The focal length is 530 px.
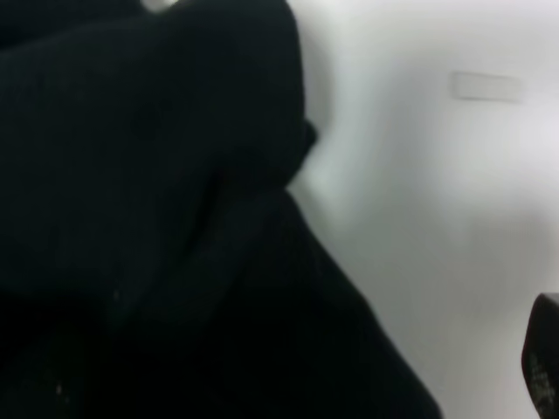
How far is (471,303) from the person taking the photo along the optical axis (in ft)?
0.691

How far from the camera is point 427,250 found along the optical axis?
0.205 m

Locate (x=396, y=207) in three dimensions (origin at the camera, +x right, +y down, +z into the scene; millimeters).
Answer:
(44, 0, 200)

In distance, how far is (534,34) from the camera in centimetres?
21.4

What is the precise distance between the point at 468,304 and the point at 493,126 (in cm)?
7.1

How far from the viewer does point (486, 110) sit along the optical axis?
0.686 ft

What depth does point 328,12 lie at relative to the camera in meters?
0.190

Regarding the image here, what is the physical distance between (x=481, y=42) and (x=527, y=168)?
5.3cm

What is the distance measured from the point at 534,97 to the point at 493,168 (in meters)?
0.034

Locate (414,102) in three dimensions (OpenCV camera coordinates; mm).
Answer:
(51, -39, 201)

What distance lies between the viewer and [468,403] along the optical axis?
211 millimetres

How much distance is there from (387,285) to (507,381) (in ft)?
0.222

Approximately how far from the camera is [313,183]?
0.190 m

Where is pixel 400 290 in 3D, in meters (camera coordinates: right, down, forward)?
(0.046, 0.032, 0.202)

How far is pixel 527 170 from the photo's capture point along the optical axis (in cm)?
21.5

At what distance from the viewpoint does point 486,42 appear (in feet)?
0.683

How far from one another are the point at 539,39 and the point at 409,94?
0.063 meters

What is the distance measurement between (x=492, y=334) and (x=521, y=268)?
0.096 feet
